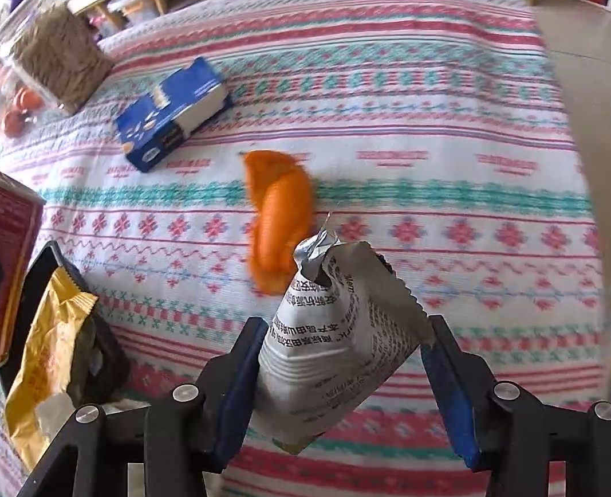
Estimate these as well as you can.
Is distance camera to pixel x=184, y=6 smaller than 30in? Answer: no
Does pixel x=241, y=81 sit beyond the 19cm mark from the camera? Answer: yes
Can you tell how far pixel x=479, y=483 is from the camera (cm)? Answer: Pixel x=479, y=483 sits about 12.2cm away.
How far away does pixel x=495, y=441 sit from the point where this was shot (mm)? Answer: Roughly 60mm from the viewpoint.
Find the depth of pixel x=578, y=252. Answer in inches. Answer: It's roughly 5.9in from the lens.
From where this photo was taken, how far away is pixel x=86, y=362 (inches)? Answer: Around 6.1in.
